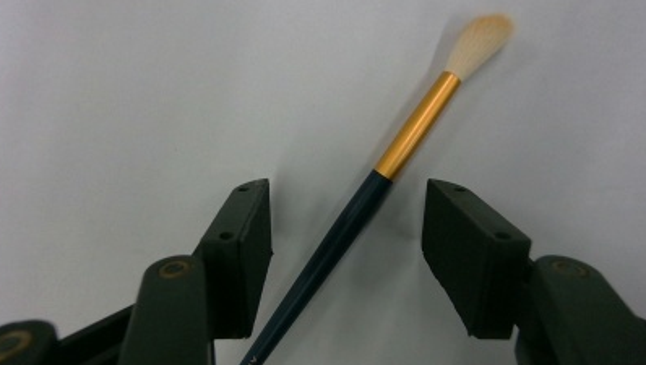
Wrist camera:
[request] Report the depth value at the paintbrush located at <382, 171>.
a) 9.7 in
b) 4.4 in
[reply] b) 4.4 in
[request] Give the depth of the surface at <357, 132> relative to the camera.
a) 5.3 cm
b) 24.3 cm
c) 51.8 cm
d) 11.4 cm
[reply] d) 11.4 cm
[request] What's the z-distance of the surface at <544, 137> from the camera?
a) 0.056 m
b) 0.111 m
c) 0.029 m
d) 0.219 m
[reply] b) 0.111 m
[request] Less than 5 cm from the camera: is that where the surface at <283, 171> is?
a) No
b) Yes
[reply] a) No
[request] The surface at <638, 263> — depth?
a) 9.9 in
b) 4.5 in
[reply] b) 4.5 in
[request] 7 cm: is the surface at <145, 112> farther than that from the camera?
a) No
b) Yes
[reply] b) Yes
